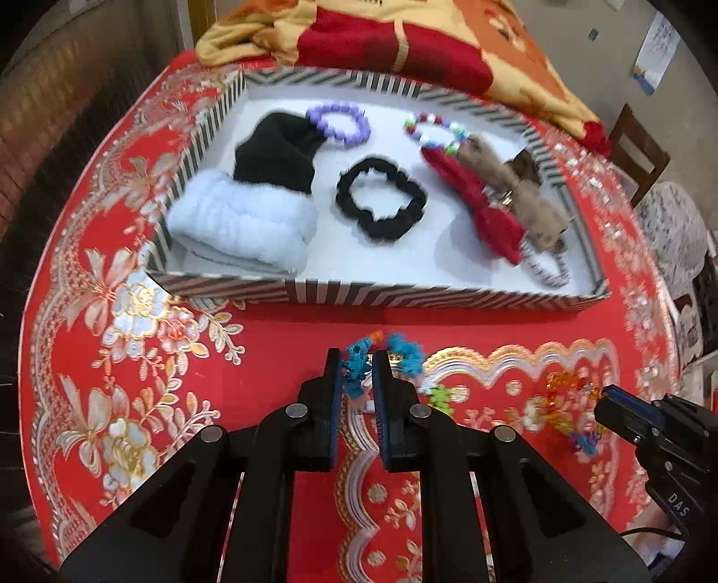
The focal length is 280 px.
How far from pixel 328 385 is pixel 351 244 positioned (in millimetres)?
103

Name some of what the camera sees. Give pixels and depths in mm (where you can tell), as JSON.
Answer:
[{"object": "tray", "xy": [448, 297], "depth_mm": 143}, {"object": "blue-green bracelet", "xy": [395, 358]}]

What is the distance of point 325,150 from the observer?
0.203 m

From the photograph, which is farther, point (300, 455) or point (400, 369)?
point (400, 369)

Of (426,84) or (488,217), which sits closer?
(488,217)

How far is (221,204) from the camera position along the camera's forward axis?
129mm

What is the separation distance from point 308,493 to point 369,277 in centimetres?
13.3

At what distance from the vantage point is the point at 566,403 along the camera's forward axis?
15.9cm

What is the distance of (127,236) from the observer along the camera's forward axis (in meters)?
0.155

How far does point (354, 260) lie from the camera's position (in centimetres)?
17.1

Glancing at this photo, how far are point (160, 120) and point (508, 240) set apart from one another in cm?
35.9

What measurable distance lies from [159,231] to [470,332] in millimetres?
197

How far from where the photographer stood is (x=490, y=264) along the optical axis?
187 mm

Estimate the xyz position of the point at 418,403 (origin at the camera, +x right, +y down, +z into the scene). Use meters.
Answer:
(0.020, 0.034, 0.080)

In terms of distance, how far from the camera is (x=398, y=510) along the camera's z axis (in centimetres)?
12.2

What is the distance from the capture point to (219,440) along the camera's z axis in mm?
63

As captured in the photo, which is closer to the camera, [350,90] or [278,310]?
[278,310]

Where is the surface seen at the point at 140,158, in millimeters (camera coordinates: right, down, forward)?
(-206, -131, 182)
